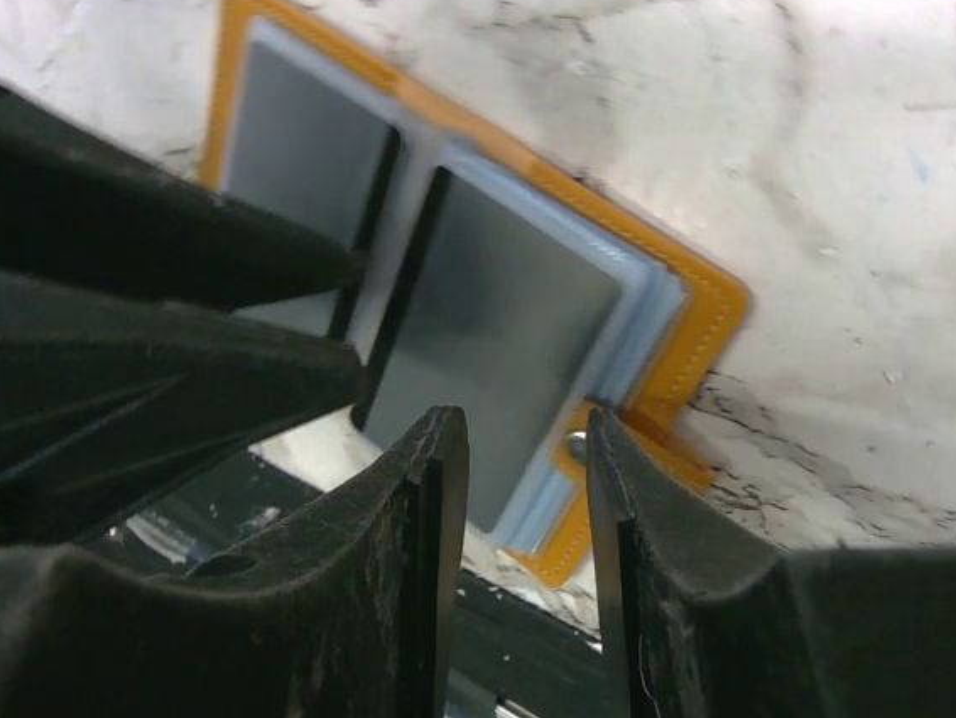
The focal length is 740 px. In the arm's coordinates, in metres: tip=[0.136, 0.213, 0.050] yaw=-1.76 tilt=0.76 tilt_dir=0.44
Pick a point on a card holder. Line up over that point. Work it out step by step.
Card holder: at (532, 313)
Spot straight below the gripper: (587, 380)
Gap right in the image ≈ -0.013 m
Gap up in the image ≈ 0.015 m
Image right, in the arm's axes = (cos(yaw), sin(yaw)) = (cos(-1.76), sin(-1.76)) = (-0.188, -0.982)
Image up, in the arm's axes = (-sin(yaw), cos(yaw)) = (0.982, -0.188)
Move = gap right * image right + gap up * image up = -0.013 * (-0.188, -0.982) + 0.015 * (0.982, -0.188) = (0.017, 0.010) m
Goal = tip + move = (0.136, 0.213) + (0.017, 0.010) = (0.153, 0.223) m
Length of the move = sqrt(0.017^2 + 0.010^2) = 0.01972 m
Lined up already (within 0.02 m)? 0.01972 < 0.02, so yes
